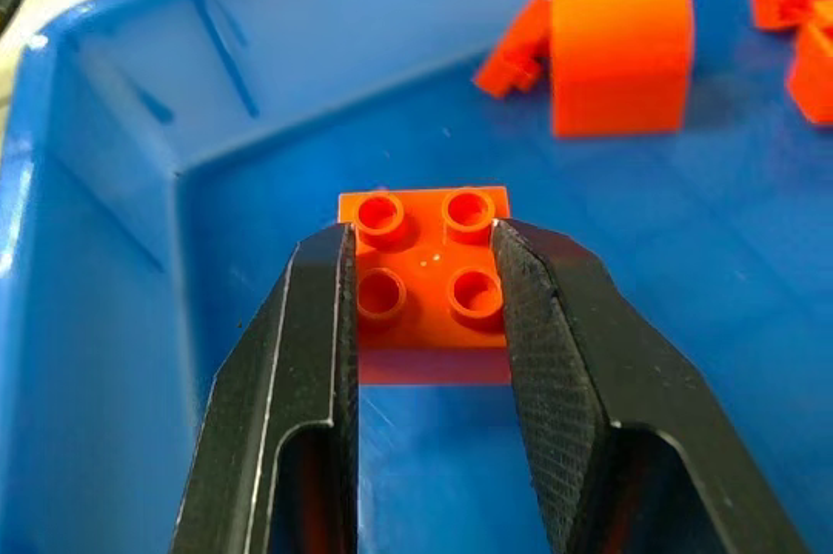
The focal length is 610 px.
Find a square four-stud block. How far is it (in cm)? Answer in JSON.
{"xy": [428, 273], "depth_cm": 10.3}
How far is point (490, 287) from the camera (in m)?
0.098
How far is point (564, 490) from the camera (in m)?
0.065
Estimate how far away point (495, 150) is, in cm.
17.8
